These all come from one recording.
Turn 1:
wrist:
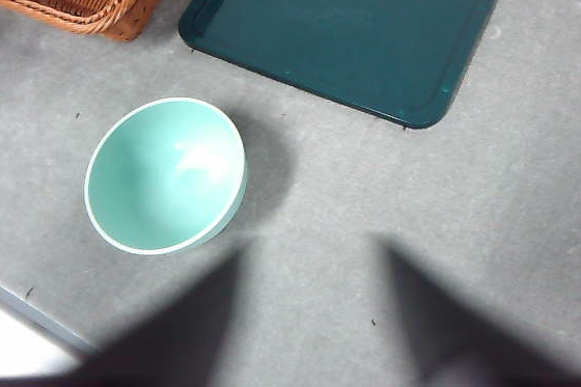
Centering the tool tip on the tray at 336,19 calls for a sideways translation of 23mm to the right.
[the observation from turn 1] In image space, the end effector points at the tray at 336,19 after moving up.
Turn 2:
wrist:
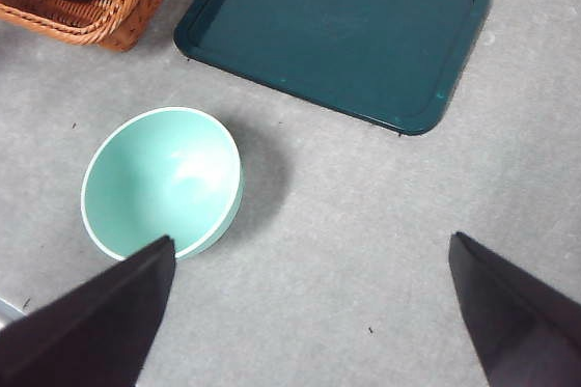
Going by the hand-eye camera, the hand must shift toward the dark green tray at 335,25 up.
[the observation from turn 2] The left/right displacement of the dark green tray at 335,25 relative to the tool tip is 22mm to the right.
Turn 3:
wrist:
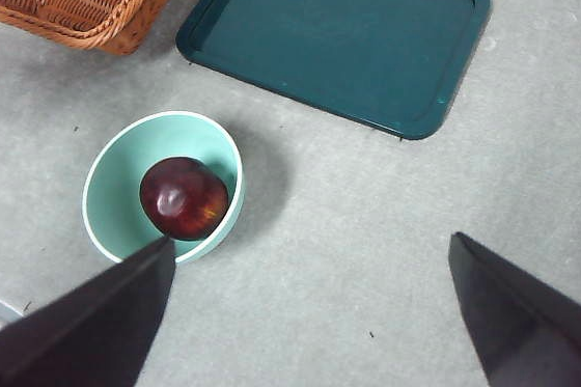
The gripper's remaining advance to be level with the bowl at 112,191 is 219mm.
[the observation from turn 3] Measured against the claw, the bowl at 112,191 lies left.
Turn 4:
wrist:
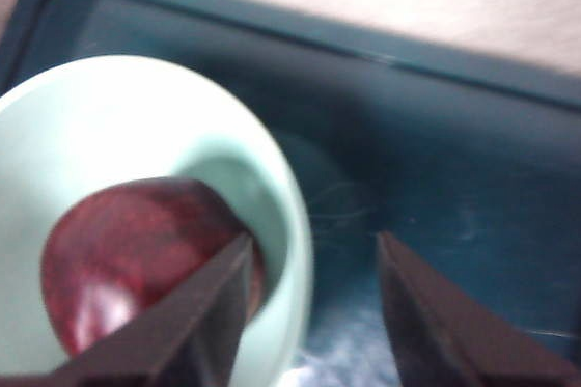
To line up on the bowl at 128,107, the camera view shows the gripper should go up.
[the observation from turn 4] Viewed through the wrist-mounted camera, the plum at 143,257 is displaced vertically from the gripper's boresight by 2mm down.
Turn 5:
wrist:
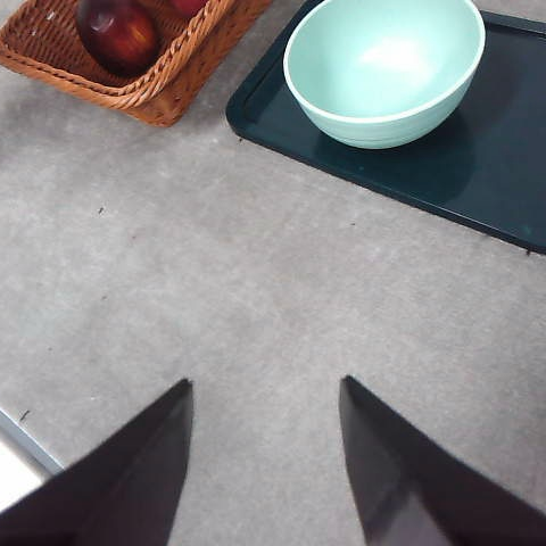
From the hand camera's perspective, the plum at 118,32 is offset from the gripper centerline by 101mm up.
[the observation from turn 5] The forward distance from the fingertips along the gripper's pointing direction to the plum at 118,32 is 344mm.
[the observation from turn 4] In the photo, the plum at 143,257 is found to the left of the gripper.
